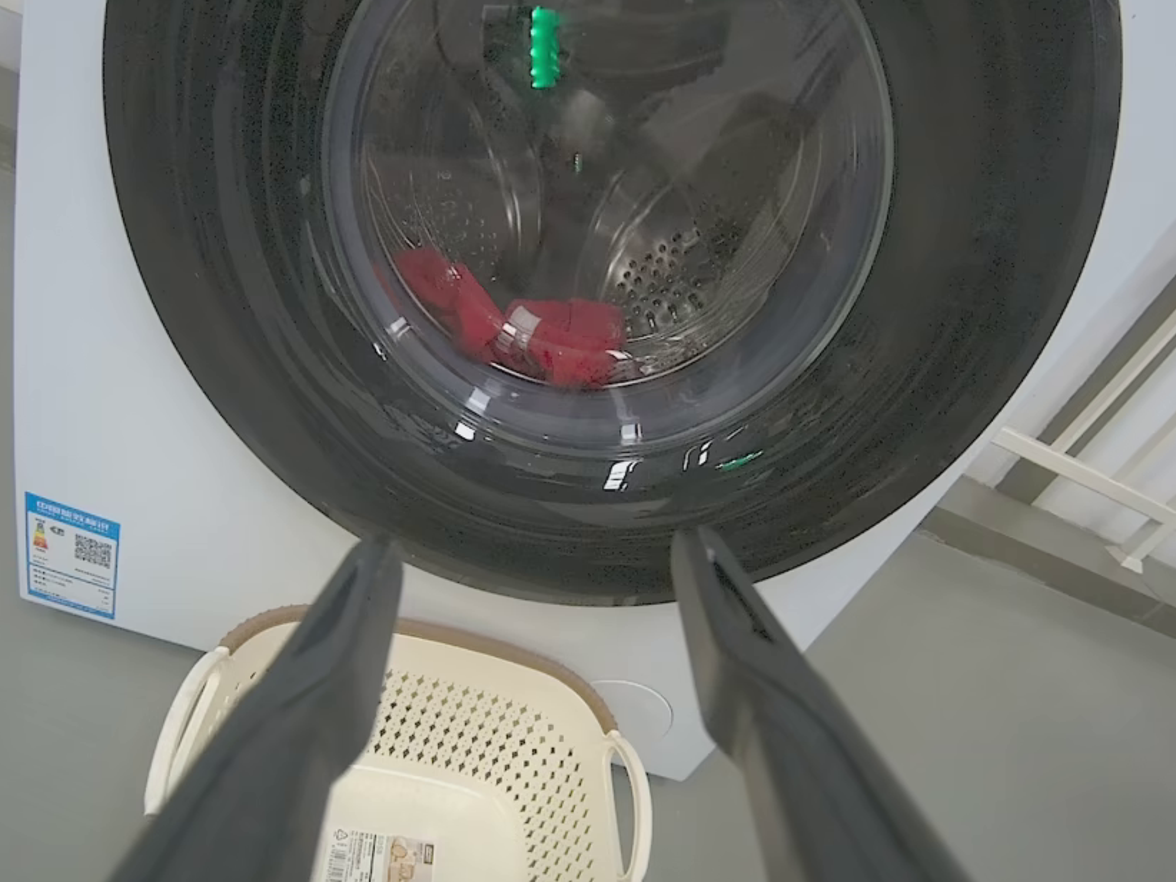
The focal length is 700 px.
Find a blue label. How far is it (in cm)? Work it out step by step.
Pixel: (73, 539)
Edges: (24, 552), (118, 559)
Apparent size = sqrt((118 - 24)**2 + (559 - 552)**2) = 94 px
Actual size ~ 6.8 cm
Distance from the camera = focal length * actual size / apparent size = 700 * 6.8 / 94 = 50.6 cm
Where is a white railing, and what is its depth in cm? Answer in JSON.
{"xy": [1172, 511], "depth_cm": 131.6}
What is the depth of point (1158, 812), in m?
0.871
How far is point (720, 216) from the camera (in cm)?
39.2
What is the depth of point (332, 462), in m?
0.395
